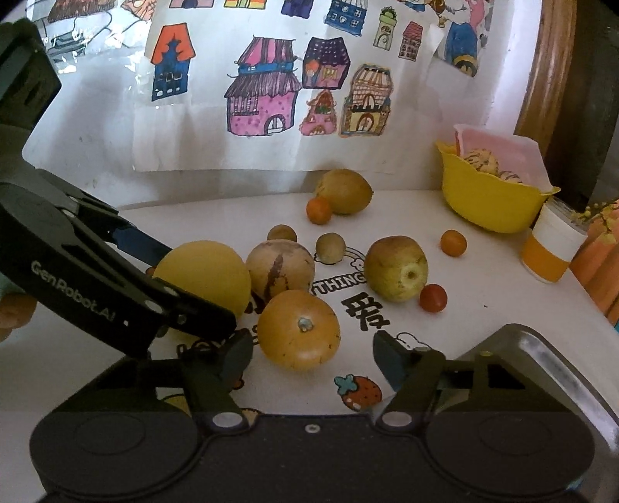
Question: The green-brown pear-like fruit at [395, 268]: how wide?
Answer: Approximately 50 mm.

Question: Is the orange-and-white cup or the green-brown pear-like fruit at [395, 268] the nearer one?
Answer: The green-brown pear-like fruit.

Question: Please tell me whether the pale striped fruit at [279, 267] or the orange fruit at [299, 329] is farther from the camera.
Answer: The pale striped fruit.

Question: please estimate depth for the yellow bowl
Answer: Approximately 333 mm.

